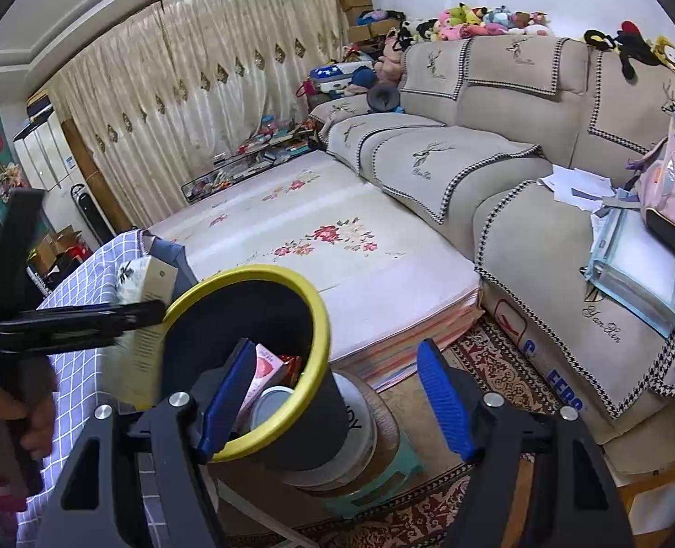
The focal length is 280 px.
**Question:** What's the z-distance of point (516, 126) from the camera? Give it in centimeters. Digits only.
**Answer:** 91.3

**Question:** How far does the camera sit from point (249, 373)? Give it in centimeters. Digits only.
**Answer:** 10.0

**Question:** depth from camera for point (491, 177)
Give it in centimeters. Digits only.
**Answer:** 74.1

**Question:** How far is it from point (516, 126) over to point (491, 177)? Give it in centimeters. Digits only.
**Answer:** 48.2

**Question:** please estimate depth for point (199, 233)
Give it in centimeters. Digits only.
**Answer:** 165.7

